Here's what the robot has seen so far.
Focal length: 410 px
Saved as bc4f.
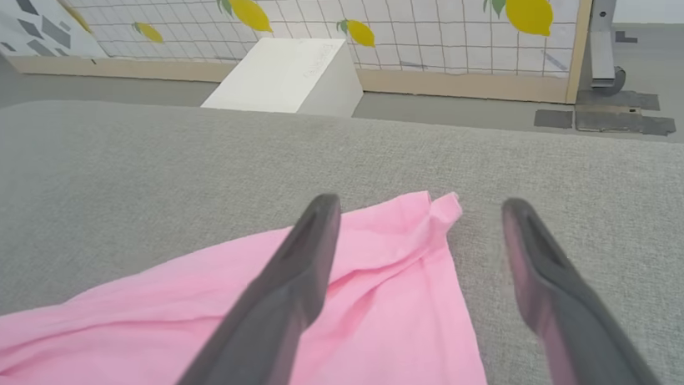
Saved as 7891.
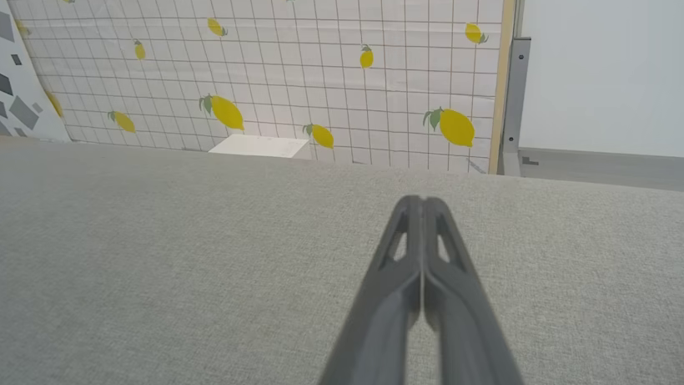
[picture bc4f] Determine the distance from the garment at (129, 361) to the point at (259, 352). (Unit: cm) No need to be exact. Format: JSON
{"answer_cm": 21}
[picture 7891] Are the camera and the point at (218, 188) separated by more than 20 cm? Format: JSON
{"answer": true}
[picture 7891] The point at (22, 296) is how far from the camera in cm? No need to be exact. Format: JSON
{"answer_cm": 34}
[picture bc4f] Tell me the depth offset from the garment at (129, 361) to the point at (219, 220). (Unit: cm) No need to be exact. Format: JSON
{"answer_cm": 8}
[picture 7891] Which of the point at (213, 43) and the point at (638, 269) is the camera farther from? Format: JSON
{"answer": "point at (213, 43)"}
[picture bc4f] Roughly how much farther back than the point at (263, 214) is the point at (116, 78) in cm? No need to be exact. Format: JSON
{"answer_cm": 106}
